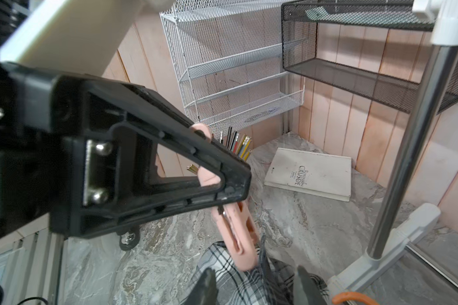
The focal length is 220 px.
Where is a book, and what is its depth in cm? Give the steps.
Pixel: (310, 172)
Edge pixels: (270, 163), (351, 180)
Span in pixels = √((351 − 270)² + (180 − 163)²) = 83 px
True span ≈ 22.3 cm
Depth = focal length × true span ÷ span in pixels = 220 × 22.3 ÷ 83 = 59.1 cm
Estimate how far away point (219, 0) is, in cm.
46.5
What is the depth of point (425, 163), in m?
0.497
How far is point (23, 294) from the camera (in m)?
0.424
